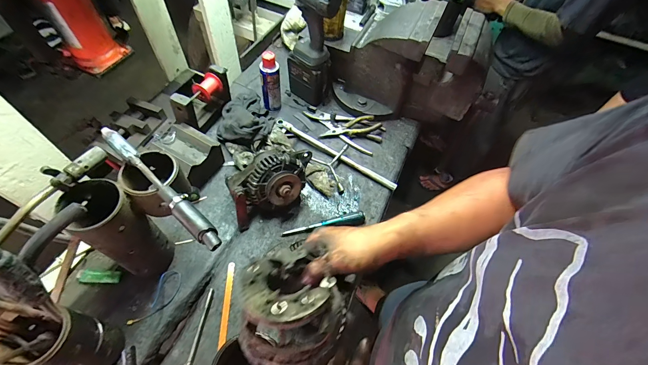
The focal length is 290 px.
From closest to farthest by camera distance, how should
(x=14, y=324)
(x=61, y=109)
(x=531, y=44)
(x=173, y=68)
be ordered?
(x=14, y=324) → (x=531, y=44) → (x=173, y=68) → (x=61, y=109)

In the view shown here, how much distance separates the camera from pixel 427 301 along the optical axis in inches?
14.55

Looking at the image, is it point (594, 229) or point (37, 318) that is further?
point (37, 318)

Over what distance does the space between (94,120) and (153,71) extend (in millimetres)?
711

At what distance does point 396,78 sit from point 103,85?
6.012 ft

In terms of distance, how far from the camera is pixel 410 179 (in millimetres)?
2039

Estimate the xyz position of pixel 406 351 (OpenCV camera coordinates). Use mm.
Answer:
(98, 202, 352)

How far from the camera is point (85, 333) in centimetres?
43.1

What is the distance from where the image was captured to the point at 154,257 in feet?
1.777

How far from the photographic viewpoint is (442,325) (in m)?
0.318

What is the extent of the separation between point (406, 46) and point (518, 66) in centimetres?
67.9

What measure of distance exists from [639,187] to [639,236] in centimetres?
3.7

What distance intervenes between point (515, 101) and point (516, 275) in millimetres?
1161

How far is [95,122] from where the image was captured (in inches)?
43.78

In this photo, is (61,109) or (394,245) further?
(61,109)

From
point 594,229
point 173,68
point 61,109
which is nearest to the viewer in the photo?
point 594,229

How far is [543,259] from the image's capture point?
0.774 ft

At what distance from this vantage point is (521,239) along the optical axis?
26.4 cm

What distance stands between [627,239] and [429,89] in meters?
0.665

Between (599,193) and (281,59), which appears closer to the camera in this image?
(599,193)

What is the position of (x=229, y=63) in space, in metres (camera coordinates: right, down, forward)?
(-0.330, -0.417, 1.030)

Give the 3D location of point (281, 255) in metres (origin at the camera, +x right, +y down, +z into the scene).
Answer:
(-0.054, 0.091, 0.368)

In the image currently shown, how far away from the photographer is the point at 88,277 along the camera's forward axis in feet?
1.884
